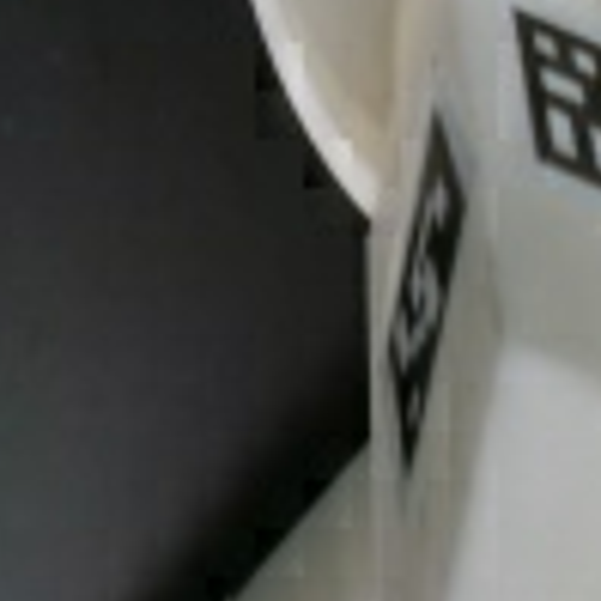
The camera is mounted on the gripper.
Question: what depth is the spot at (573, 440) at
Report lengths in centimetres.
Answer: 8.8

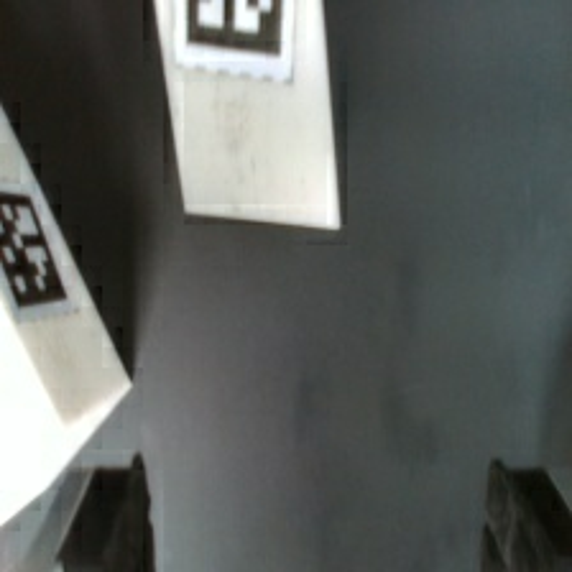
Question: what depth is the spot at (499, 312) at
Report lengths in centimetres.
Answer: 13.5

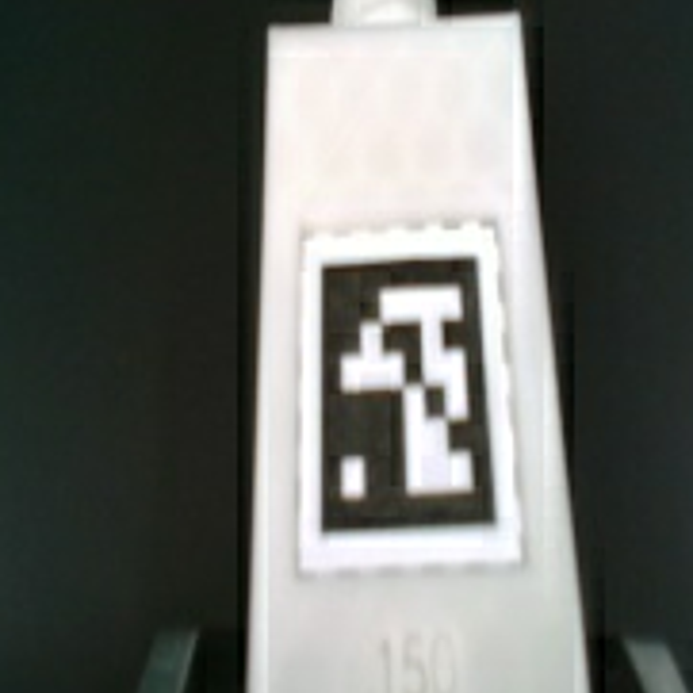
Question: what depth is the spot at (116, 560) at
Report lengths in centimetres.
Answer: 10.6

